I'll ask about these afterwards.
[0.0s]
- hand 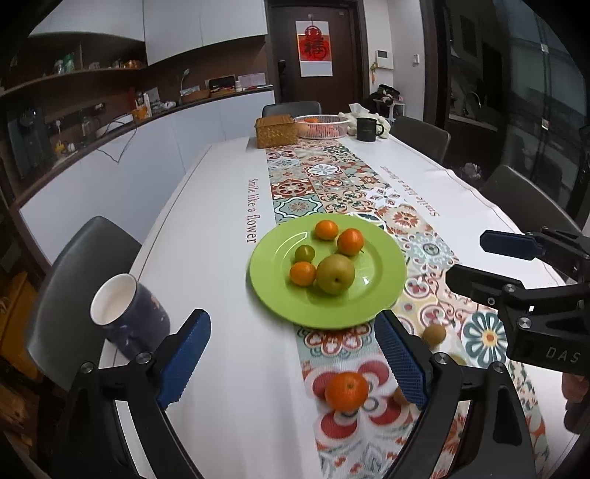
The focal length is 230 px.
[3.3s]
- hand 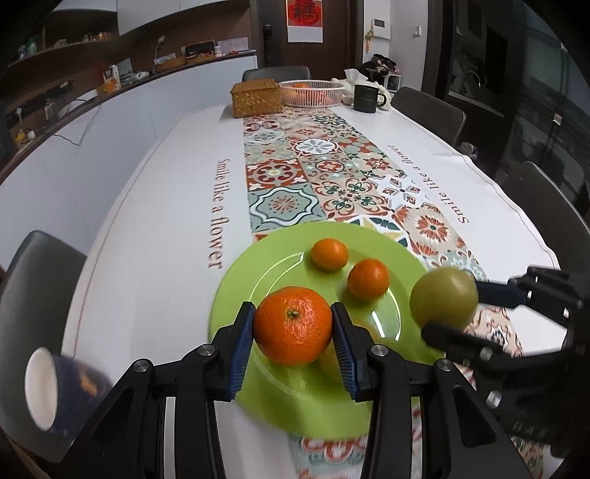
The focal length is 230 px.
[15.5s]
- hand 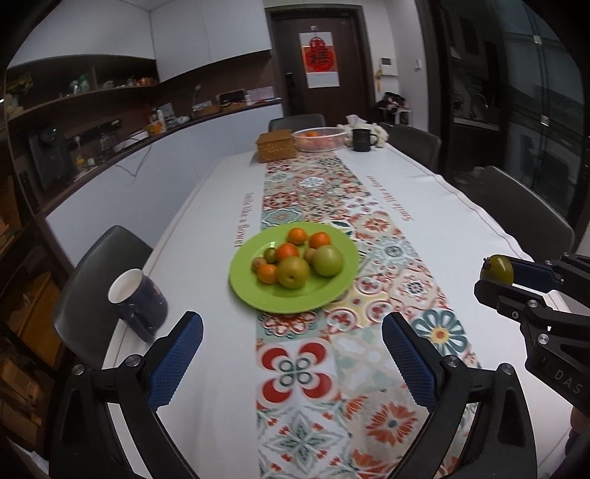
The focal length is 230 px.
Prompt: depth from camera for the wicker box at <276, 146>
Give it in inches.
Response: 34.4

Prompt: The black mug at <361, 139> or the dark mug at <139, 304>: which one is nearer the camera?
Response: dark mug

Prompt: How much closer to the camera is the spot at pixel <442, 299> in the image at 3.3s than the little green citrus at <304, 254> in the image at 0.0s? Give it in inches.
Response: 7.9

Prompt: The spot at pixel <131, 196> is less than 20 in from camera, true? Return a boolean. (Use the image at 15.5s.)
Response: false

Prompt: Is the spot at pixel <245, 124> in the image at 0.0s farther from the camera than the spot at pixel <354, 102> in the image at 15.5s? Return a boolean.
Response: false

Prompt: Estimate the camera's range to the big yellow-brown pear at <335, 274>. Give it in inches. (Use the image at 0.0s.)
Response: 10.2

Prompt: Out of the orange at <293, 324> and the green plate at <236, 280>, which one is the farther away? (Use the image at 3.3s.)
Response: green plate

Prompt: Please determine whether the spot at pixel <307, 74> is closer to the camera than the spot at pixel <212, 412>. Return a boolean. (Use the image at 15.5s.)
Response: false

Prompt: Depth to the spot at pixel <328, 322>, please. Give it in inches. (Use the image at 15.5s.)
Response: 11.8

